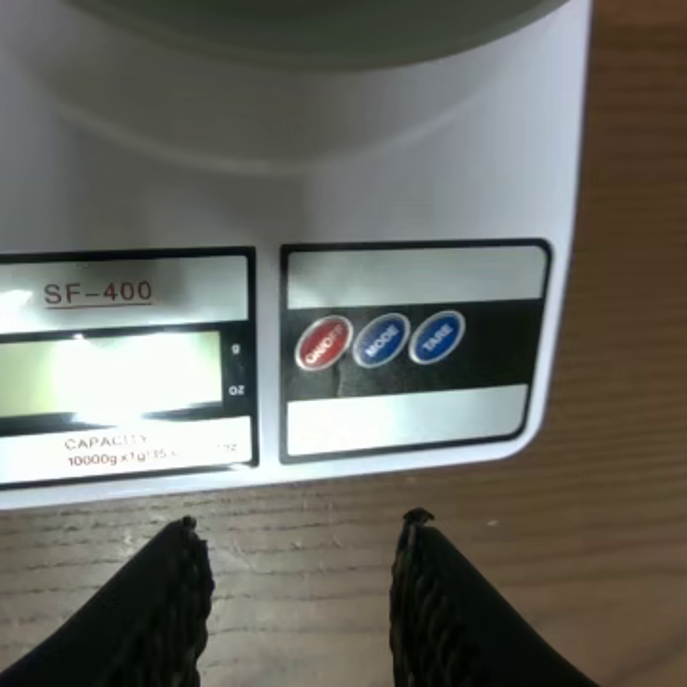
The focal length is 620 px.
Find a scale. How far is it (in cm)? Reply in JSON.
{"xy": [231, 193], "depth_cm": 13.2}
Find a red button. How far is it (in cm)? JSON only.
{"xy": [325, 342], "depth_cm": 14.8}
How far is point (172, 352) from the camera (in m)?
0.141
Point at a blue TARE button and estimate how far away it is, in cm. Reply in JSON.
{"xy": [439, 333], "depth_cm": 15.3}
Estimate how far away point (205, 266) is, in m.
0.136
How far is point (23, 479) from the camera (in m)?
0.144
